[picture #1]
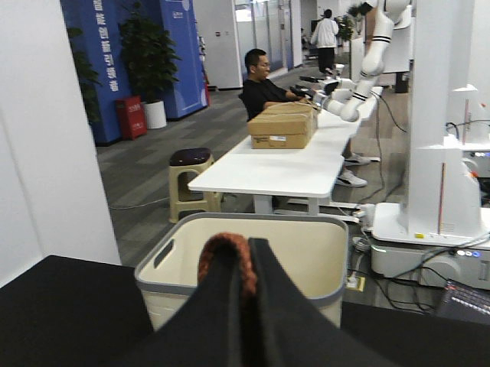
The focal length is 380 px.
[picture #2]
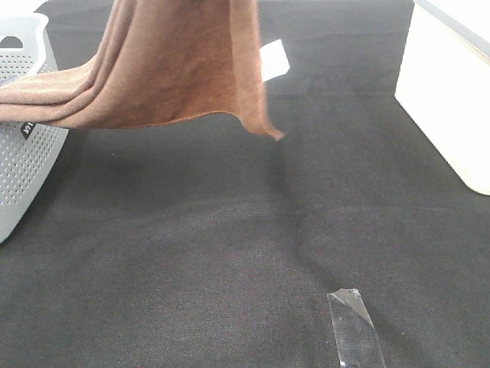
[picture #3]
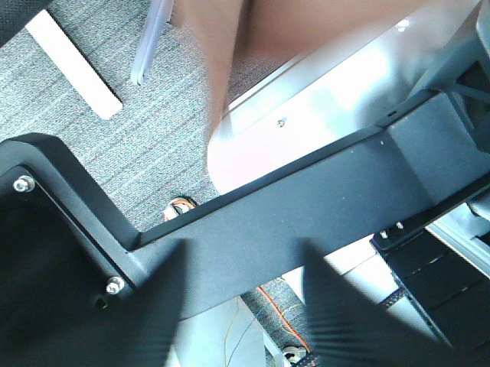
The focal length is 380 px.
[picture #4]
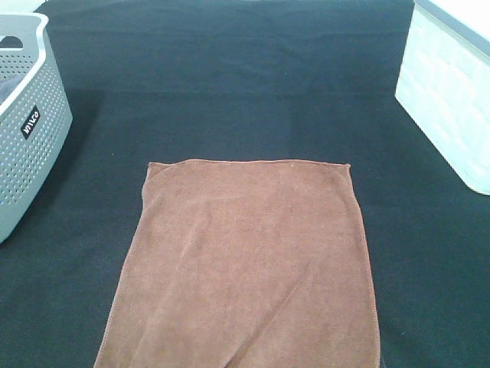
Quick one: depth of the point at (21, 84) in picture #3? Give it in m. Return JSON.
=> {"answer_m": 0.99}
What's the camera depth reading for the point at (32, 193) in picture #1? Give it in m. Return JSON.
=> {"answer_m": 1.18}
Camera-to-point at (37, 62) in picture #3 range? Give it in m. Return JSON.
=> {"answer_m": 0.97}
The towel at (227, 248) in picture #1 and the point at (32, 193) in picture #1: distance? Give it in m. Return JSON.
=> {"answer_m": 1.26}
